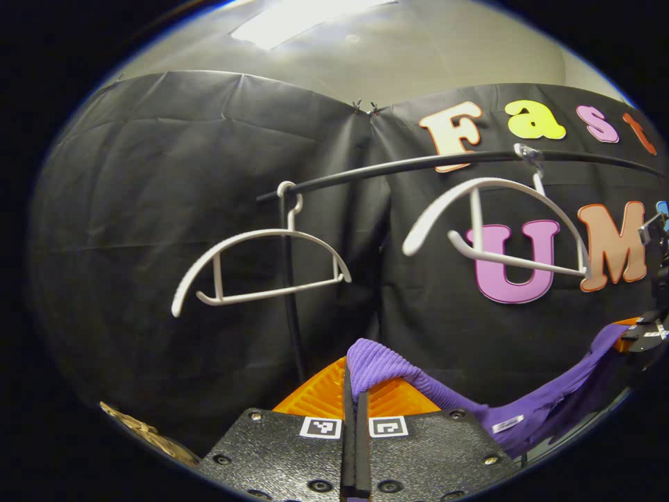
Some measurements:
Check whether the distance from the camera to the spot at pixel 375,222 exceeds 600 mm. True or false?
True.

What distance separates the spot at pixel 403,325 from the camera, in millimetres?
746 mm.

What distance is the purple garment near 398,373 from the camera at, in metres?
0.102 m.

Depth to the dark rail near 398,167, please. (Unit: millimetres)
253 mm.

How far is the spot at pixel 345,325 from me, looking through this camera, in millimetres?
656 mm.

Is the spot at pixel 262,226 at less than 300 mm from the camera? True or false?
False.

